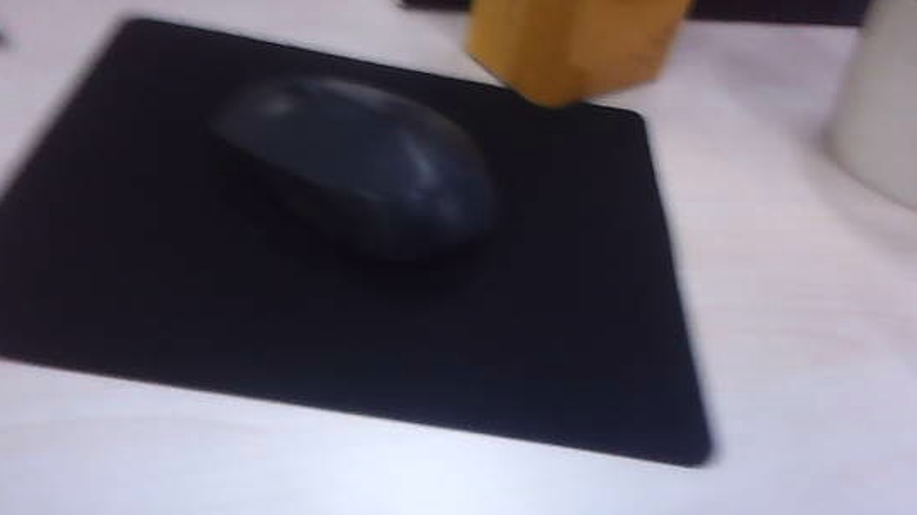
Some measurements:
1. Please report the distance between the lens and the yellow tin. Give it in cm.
30.0
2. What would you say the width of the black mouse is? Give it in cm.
5.2
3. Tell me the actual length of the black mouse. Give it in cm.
8.9
